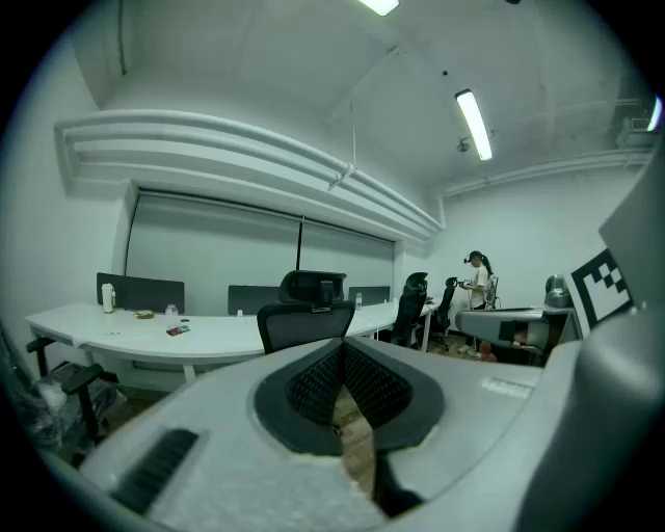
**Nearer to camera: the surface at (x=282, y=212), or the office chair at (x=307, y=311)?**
the office chair at (x=307, y=311)

